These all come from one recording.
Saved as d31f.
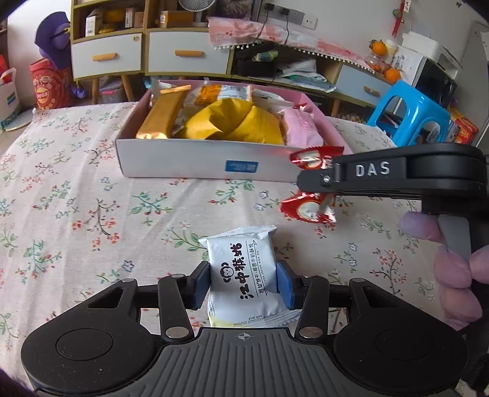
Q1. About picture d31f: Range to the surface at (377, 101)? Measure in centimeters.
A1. 105.9 cm

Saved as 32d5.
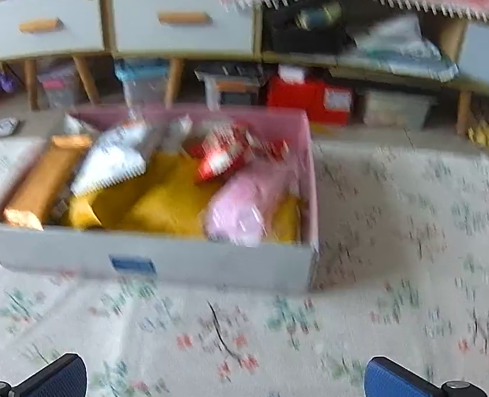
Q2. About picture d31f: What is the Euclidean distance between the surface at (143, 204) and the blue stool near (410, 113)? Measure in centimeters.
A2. 112.4 cm

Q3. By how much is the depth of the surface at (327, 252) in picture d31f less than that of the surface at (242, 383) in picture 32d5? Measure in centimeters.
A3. 4.8 cm

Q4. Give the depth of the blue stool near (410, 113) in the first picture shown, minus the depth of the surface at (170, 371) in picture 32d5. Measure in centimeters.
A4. 53.1 cm

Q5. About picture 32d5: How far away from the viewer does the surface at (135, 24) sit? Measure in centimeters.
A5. 103.6 cm

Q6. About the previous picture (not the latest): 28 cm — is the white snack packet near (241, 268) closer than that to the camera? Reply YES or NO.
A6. YES

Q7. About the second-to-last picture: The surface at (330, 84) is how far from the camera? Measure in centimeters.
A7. 98.0 cm

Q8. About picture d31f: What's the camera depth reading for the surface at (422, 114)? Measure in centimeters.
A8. 72.3 cm

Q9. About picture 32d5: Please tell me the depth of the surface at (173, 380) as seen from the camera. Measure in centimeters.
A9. 24.1 cm

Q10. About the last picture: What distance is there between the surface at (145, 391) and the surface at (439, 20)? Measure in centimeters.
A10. 120.7 cm

